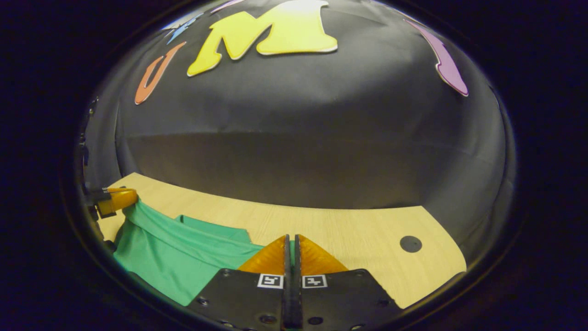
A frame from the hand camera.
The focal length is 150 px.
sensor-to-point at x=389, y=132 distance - 20.4 cm
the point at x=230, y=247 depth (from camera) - 18.1 cm
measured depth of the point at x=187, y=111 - 22.9 cm
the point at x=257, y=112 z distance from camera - 21.9 cm
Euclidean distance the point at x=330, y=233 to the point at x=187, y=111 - 40.6 cm
